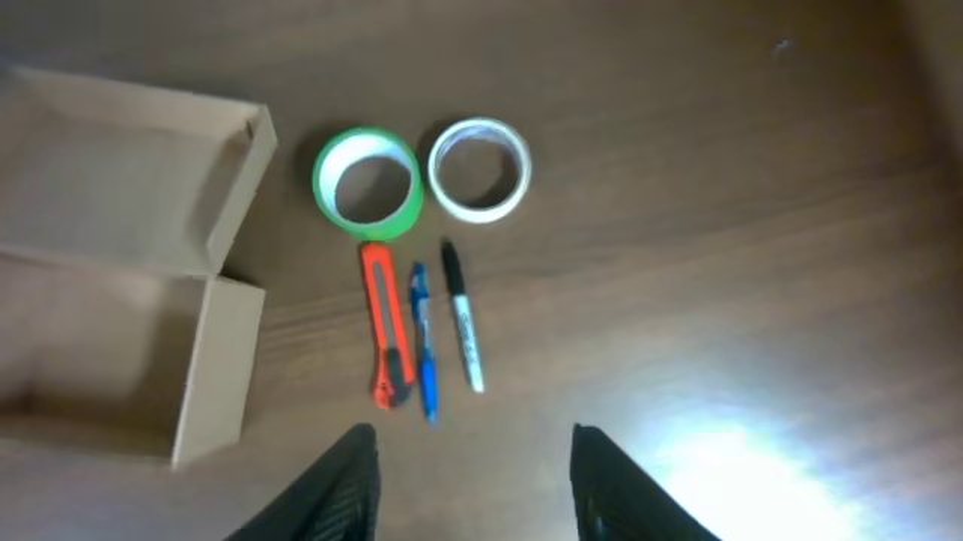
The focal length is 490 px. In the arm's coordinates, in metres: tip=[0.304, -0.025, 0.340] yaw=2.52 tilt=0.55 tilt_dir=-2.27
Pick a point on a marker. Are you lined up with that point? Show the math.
Marker: pixel (449, 257)
Going straight down, the gripper lands at: (460, 354)
Gap right in the image ≈ -0.012 m
Gap up in the image ≈ 0.089 m
Image right, in the arm's axes = (cos(yaw), sin(yaw)) = (cos(2.52), sin(2.52)) = (-0.813, 0.582)
Image up, in the arm's axes = (-sin(yaw), cos(yaw)) = (-0.582, -0.813)
Move = gap right × image right + gap up × image up = -0.012 × (-0.813, 0.582) + 0.089 × (-0.582, -0.813) = (-0.042, -0.079) m
New position = tip + move = (0.304, -0.025) + (-0.042, -0.079) = (0.262, -0.104) m
Length of the move = √((-0.042)² + (-0.079)²) = 0.089 m
Lined up (within 0.02 m)? 0.089 ≥ 0.02, so no
